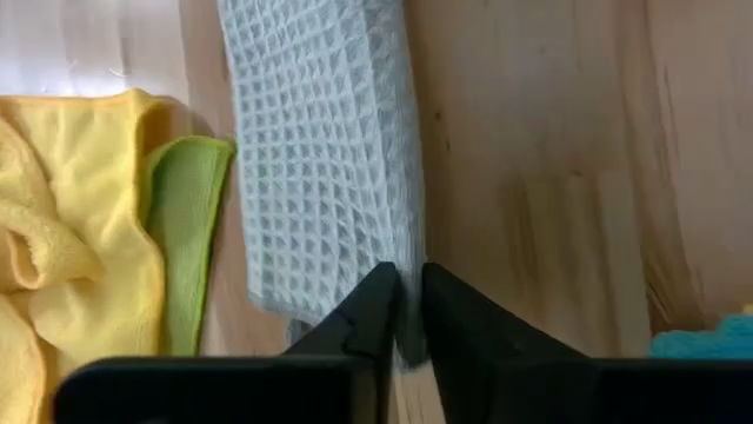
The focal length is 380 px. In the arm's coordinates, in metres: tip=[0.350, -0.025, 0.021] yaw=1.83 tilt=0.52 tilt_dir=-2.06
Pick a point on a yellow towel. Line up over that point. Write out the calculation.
Yellow towel: at (82, 280)
Going straight down, the gripper lands at: (442, 266)
Gap right in the picture: about -0.185 m
Gap up in the picture: about -0.016 m
Picture right, in the arm's axes = (cos(yaw), sin(yaw)) = (cos(1.83), sin(1.83)) = (-0.256, 0.967)
Picture up, in the arm's axes = (-sin(yaw), cos(yaw)) = (-0.967, -0.256)
Move = gap right * picture right + gap up * picture up = -0.185 * (-0.256, 0.967) + (-0.016) * (-0.967, -0.256) = (0.063, -0.175) m
Target = tip + move = (0.350, -0.025) + (0.063, -0.175) = (0.413, -0.200) m
Length of the move = sqrt(0.063^2 + (-0.175)^2) = 0.186 m
Lined up before the move (within 0.02 m)? 0.186 >= 0.02, so no
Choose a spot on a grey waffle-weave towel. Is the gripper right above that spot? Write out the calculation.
Grey waffle-weave towel: at (331, 174)
Going straight down, the gripper lands at: (442, 266)
Gap right in the picture: about -0.036 m
Gap up in the picture: about 0.033 m
Picture right, in the arm's axes = (cos(yaw), sin(yaw)) = (cos(1.83), sin(1.83)) = (-0.256, 0.967)
Picture up, in the arm's axes = (-sin(yaw), cos(yaw)) = (-0.967, -0.256)
Move = gap right * picture right + gap up * picture up = -0.036 * (-0.256, 0.967) + 0.033 * (-0.967, -0.256) = (-0.023, -0.043) m
Target = tip + move = (0.350, -0.025) + (-0.023, -0.043) = (0.327, -0.068) m
Length of the move = sqrt((-0.023)^2 + (-0.043)^2) = 0.049 m
Lined up (within 0.02 m)? 0.049 >= 0.02, so no
